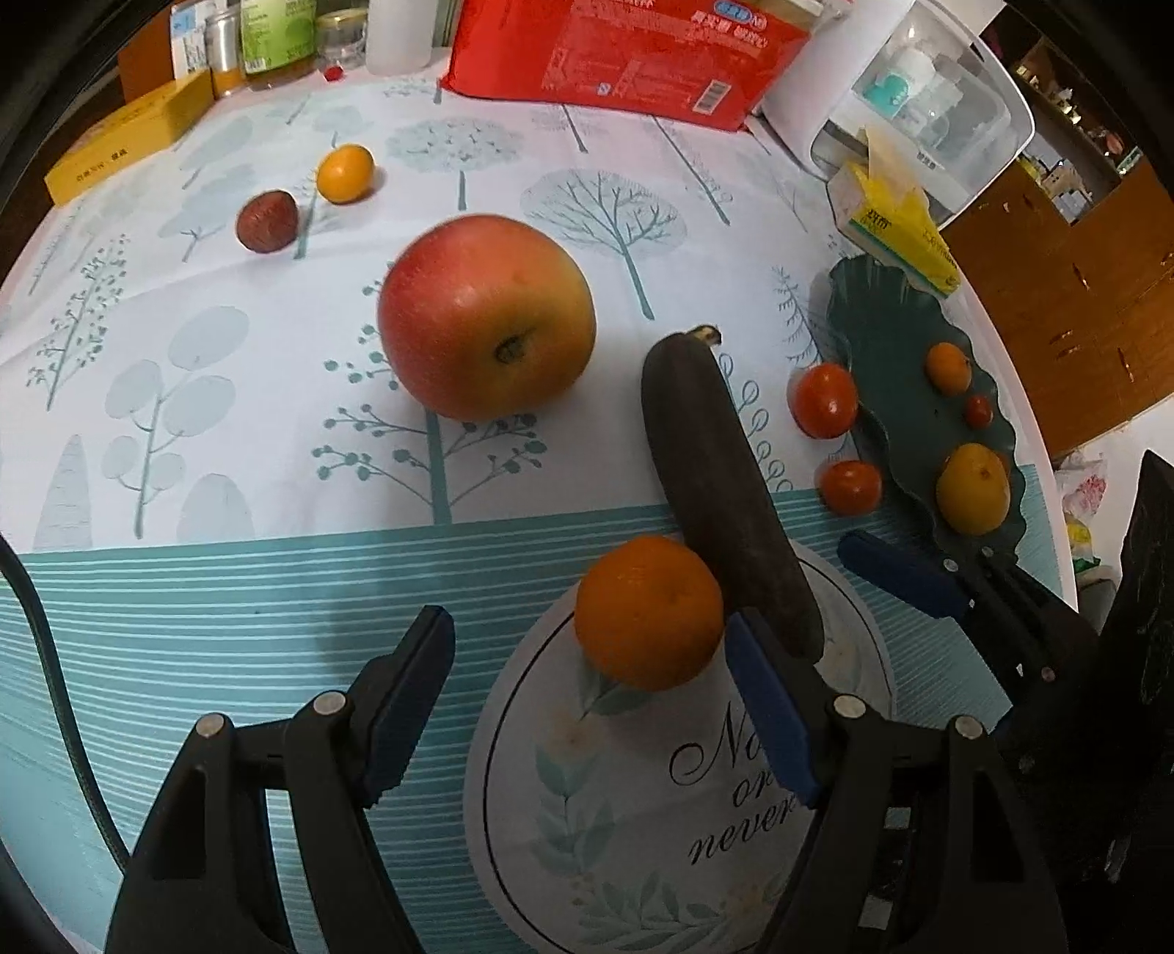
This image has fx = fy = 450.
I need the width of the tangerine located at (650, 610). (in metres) 0.044 m
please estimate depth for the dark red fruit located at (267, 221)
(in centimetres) 13.8 cm
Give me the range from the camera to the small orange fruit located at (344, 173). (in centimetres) 15.7 cm
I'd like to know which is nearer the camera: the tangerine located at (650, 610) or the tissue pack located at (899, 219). the tangerine
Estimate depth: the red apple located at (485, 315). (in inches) 4.4 in
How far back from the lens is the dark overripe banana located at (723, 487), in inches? 5.7 in
